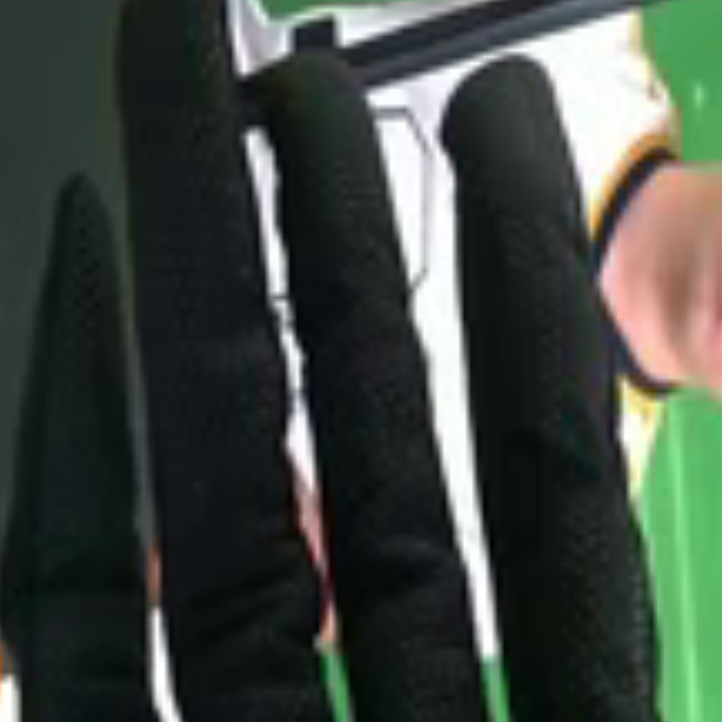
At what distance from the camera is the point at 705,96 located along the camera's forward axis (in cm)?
100.9

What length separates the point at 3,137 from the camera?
26.0 cm

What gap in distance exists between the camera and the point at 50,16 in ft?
0.959

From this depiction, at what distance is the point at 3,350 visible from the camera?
25.1cm

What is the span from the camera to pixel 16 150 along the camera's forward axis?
266 mm
